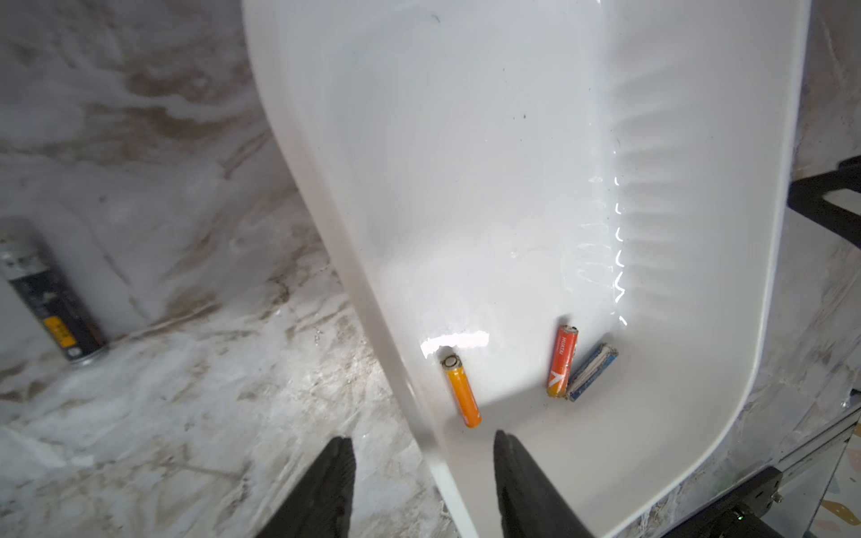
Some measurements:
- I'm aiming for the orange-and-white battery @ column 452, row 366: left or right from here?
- Right
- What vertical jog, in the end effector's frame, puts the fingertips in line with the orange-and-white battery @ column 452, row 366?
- 23 millimeters down
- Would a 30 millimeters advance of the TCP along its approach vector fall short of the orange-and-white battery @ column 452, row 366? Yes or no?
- Yes
